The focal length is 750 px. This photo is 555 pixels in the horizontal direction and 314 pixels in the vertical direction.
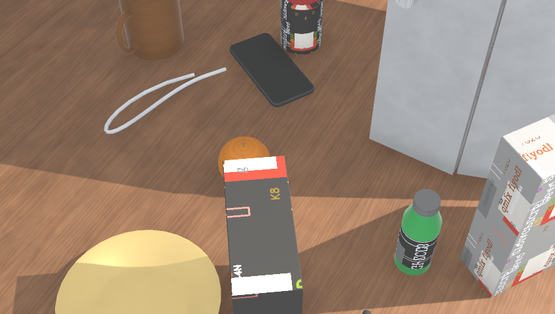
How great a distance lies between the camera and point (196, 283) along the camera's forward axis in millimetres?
903

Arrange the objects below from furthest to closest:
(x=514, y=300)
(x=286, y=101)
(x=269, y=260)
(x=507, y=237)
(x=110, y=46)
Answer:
(x=110, y=46) > (x=286, y=101) > (x=514, y=300) > (x=507, y=237) > (x=269, y=260)

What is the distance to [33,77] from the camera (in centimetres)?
114.7

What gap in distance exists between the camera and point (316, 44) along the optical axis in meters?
1.166

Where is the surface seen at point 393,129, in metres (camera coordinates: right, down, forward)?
(0.158, -0.038, 1.019)

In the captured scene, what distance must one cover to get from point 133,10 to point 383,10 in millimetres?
416

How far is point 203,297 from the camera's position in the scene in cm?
88.8

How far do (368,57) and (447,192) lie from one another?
28.0 centimetres

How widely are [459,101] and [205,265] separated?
370 mm

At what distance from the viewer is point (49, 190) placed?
1.008m

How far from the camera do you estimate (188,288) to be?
0.904 metres

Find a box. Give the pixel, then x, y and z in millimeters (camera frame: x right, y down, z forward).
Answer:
(262, 237), at (-15, 76, 707)

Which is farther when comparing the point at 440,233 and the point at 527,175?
the point at 440,233

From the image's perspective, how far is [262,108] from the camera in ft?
3.616

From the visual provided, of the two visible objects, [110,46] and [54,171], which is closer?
[54,171]

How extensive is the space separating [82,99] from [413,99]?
19.32 inches

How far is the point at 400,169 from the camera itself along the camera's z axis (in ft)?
3.371

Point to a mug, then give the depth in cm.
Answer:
(150, 28), 112.1 cm

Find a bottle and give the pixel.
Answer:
[419,233]

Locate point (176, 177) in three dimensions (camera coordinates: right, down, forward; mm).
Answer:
(-138, 28, 1021)
